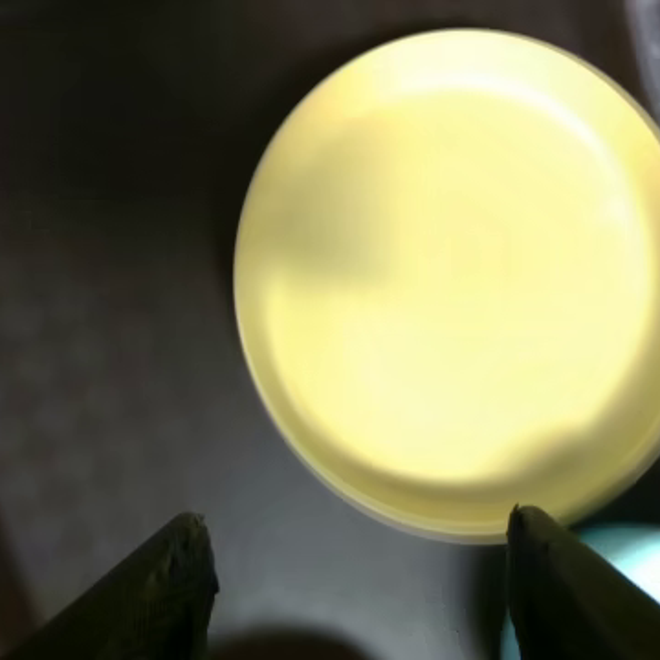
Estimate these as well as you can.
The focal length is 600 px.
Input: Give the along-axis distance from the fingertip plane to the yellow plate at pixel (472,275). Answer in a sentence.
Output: Only counting the approach direction, the yellow plate at pixel (472,275) is forward of the fingertip plane by 0.145 m.
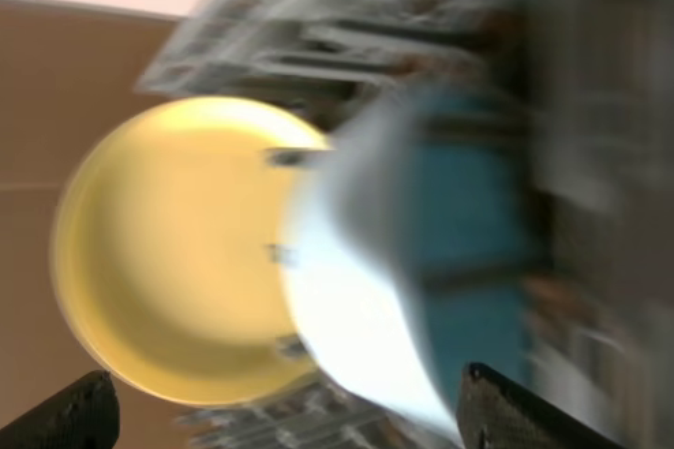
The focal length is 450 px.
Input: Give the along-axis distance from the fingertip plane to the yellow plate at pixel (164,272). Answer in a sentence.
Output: Only counting the approach direction, the yellow plate at pixel (164,272) is forward of the fingertip plane by 0.171 m.
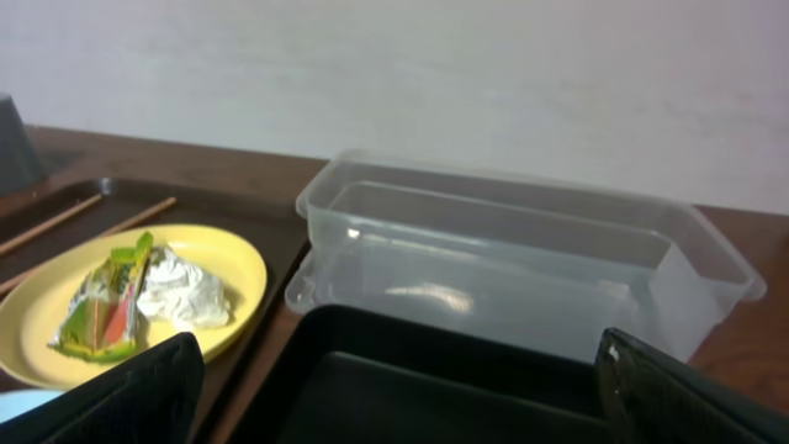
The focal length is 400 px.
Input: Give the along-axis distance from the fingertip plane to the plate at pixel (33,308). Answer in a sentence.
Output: Only counting the approach direction, the plate at pixel (33,308) is forward of the fingertip plane by 0.173 m.
